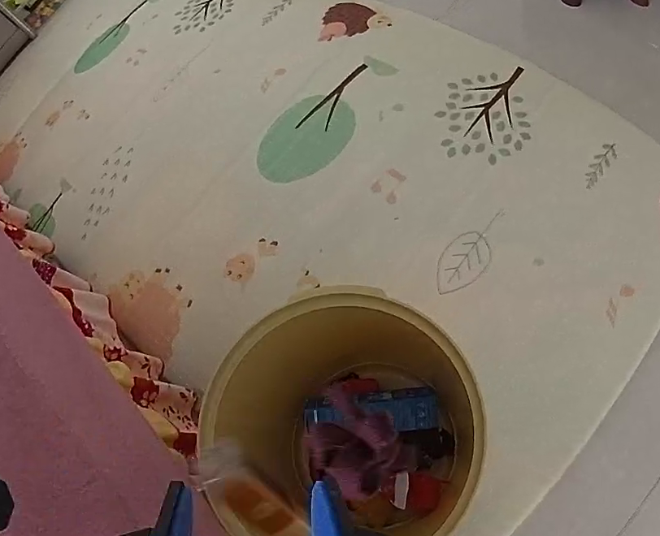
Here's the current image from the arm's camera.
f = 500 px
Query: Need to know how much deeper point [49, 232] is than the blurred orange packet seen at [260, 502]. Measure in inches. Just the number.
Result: 19
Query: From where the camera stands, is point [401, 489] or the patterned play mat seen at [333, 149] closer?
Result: point [401, 489]
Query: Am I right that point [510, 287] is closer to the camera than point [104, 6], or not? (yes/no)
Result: Yes
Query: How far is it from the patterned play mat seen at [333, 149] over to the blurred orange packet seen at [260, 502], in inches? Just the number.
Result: 24
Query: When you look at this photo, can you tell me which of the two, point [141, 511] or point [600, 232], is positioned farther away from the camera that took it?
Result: point [600, 232]
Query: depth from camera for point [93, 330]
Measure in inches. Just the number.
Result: 25
